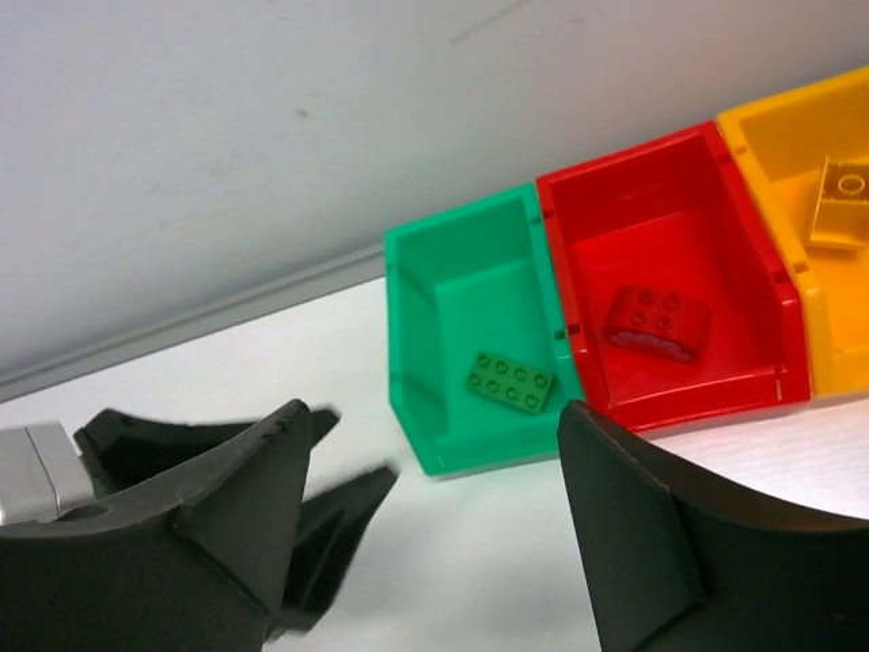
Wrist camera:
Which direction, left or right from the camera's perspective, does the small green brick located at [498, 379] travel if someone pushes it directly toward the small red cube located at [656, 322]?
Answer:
right
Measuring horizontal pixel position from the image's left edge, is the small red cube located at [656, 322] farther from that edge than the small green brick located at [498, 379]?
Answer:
yes
